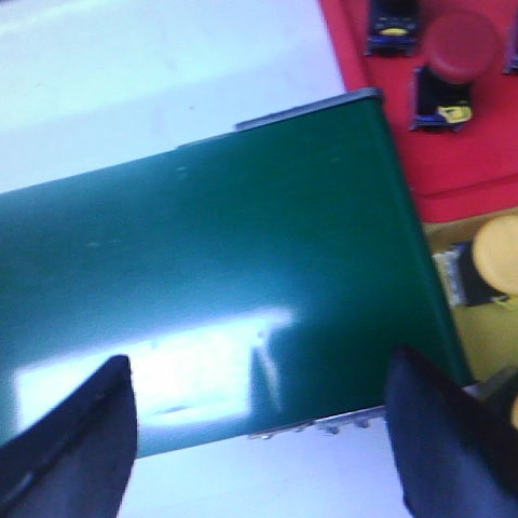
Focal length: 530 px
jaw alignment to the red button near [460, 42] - right: 3.8 in, up: 2.8 in
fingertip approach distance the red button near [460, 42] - 7.4 in
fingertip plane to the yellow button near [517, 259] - 5.2 in
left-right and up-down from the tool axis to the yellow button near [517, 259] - right: 4.6 in, down: 0.8 in
